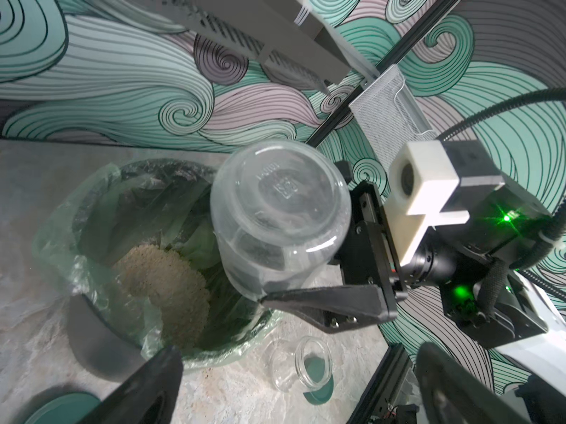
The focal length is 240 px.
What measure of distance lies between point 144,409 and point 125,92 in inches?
20.92

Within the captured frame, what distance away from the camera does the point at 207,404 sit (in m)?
0.386

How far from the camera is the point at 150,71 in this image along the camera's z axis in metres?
0.454

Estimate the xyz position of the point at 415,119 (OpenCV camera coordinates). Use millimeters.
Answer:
(352, -227, 609)

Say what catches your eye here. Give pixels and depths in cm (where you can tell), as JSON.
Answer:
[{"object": "wide glass jar", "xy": [280, 198]}, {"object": "oatmeal", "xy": [169, 287], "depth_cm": 38.6}]

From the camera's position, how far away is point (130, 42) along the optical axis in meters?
0.407

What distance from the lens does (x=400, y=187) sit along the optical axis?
140mm

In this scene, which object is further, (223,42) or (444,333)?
(444,333)

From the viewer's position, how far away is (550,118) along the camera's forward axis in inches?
19.44

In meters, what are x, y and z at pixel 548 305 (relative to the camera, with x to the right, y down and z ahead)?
(0.273, 0.090, 0.224)

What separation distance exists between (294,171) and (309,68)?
313 mm

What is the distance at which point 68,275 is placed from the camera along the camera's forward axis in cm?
16.2

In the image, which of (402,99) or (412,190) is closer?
(412,190)

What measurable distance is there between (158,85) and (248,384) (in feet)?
1.820

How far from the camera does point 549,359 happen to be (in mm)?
208

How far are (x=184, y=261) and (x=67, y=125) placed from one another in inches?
12.63

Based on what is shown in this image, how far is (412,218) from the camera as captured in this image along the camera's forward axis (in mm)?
153

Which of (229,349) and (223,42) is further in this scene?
(223,42)
